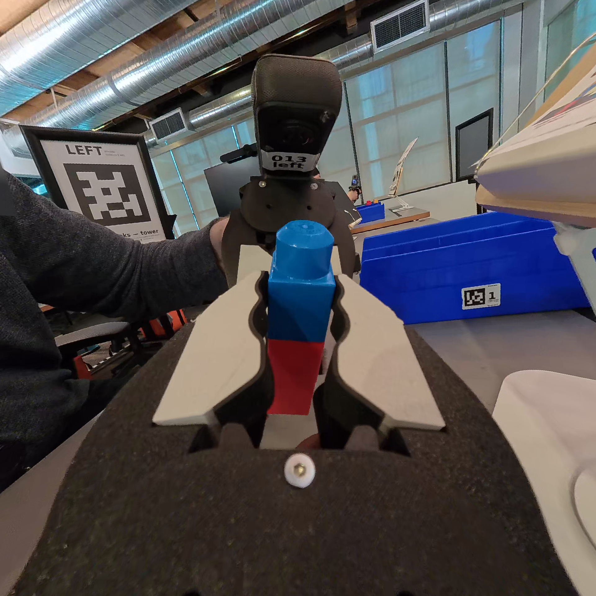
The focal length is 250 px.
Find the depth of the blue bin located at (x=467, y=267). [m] 0.29 m
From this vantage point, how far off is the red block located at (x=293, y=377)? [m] 0.15 m
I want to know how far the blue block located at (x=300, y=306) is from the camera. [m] 0.12 m
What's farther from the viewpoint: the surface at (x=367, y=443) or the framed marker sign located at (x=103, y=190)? the framed marker sign located at (x=103, y=190)
